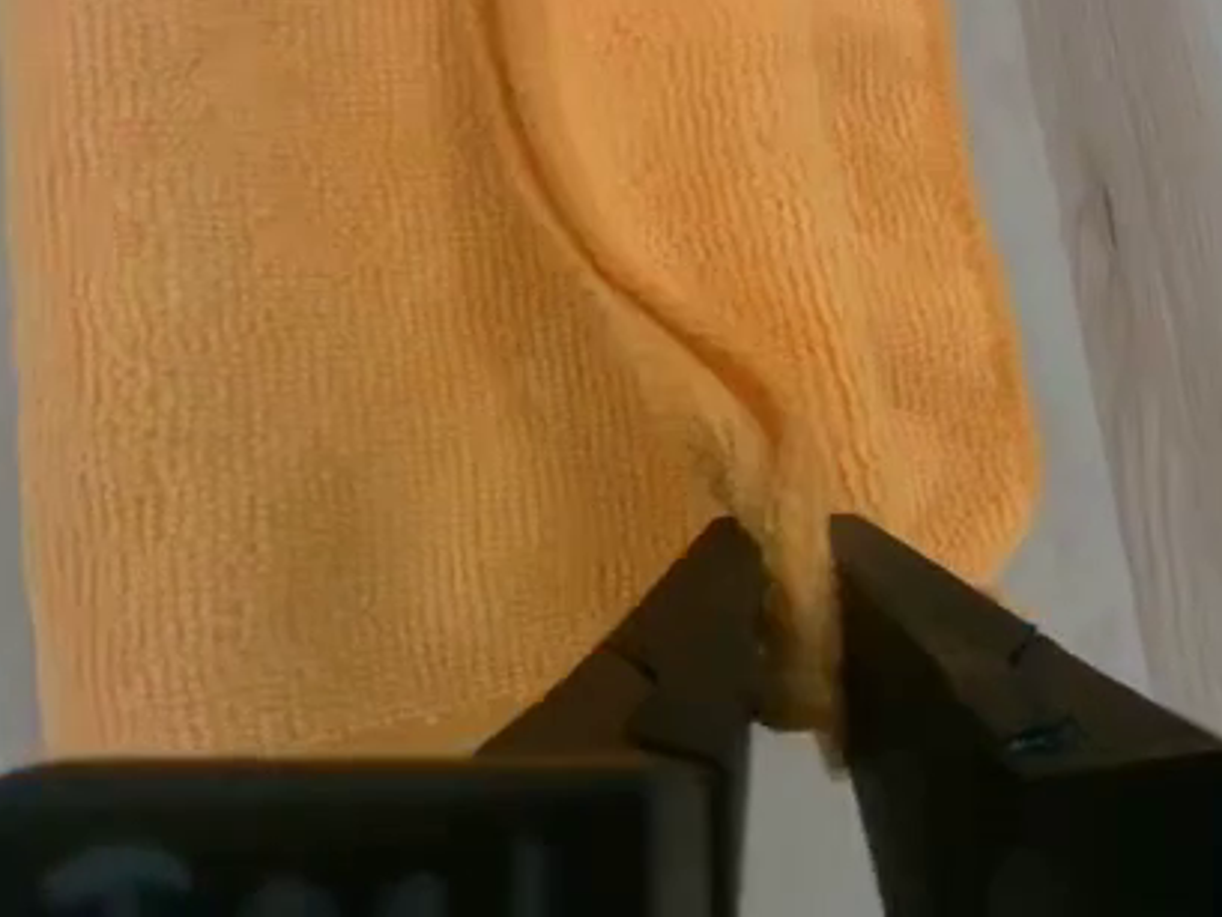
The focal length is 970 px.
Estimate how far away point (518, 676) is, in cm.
12.8
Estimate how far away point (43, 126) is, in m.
0.13
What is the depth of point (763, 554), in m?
0.09
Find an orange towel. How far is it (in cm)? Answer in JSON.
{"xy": [482, 291], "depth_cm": 13.4}
